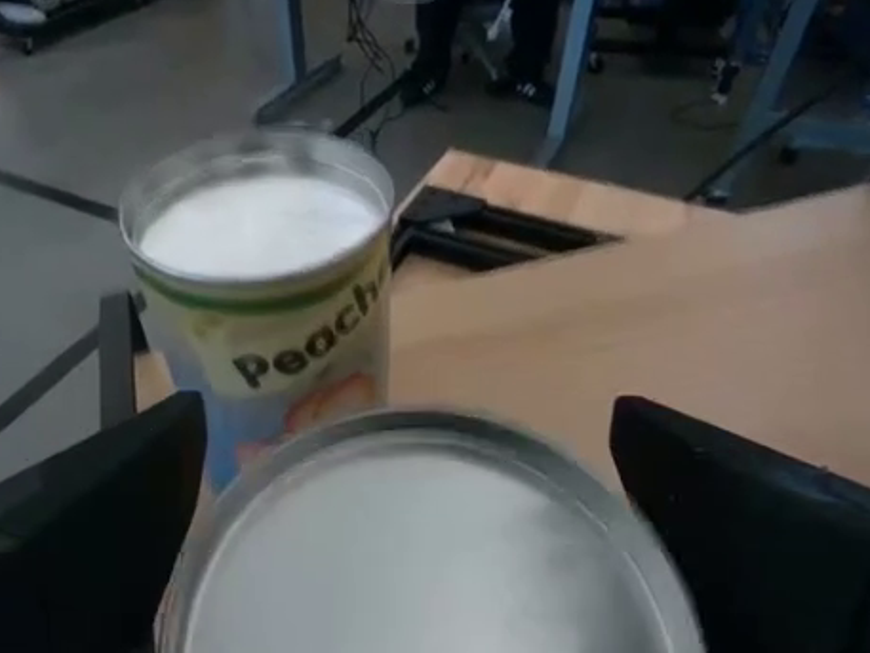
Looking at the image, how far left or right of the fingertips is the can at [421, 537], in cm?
Left: 0.3 centimetres
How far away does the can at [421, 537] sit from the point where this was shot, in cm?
8.2 centimetres
